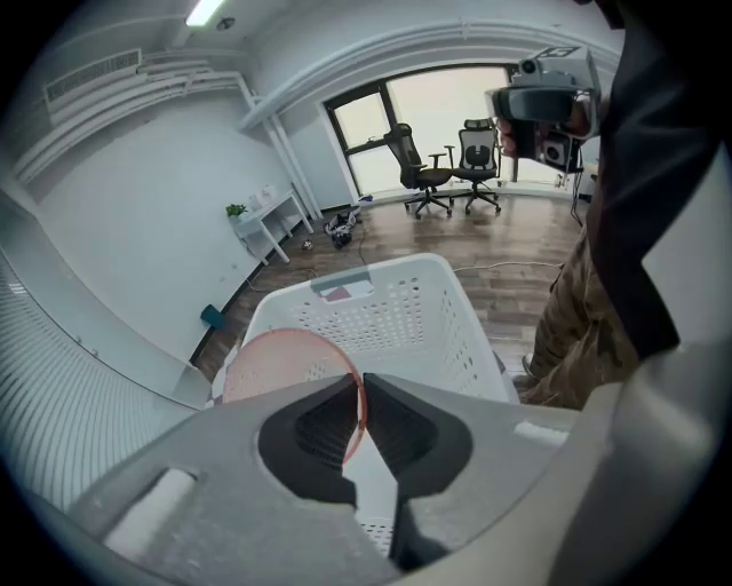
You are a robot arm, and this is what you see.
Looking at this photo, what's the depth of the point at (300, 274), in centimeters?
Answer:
206.0 centimeters.
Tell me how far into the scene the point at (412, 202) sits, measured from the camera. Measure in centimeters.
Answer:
231.3 centimeters.
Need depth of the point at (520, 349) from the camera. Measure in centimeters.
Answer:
81.3 centimeters.
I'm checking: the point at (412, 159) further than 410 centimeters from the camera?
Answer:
No.
